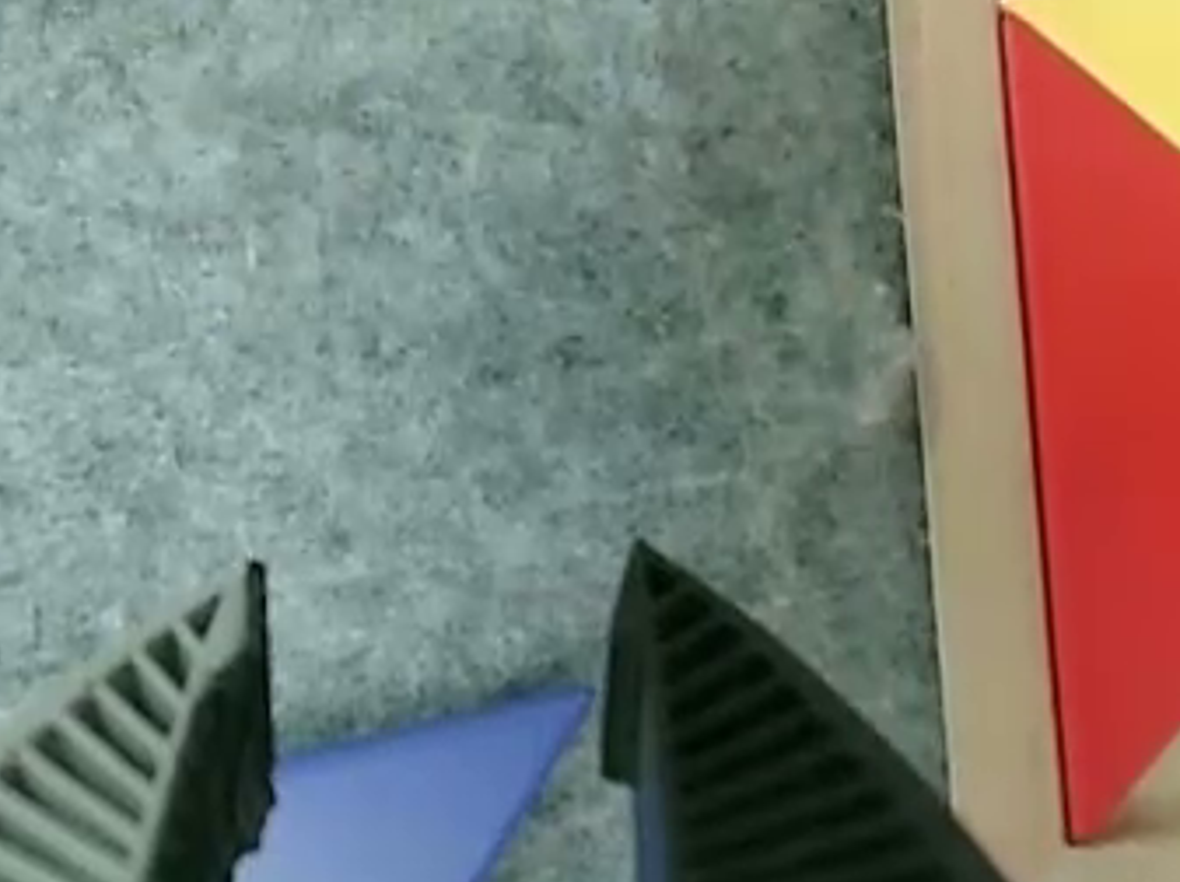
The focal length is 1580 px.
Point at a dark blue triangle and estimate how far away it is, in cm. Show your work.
Location: (390, 852)
Edge pixels: (295, 749), (488, 870)
Apparent size = √((488 - 295)² + (870 - 749)²) = 228 px
Actual size ≈ 2.5 cm
Distance from the camera = focal length × actual size / apparent size = 1580 × 2.5 / 228 = 17.3 cm
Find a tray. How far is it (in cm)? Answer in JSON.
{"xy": [943, 351], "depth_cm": 18.0}
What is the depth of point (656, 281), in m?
0.18
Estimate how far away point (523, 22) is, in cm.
18.2
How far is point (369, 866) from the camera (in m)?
0.17
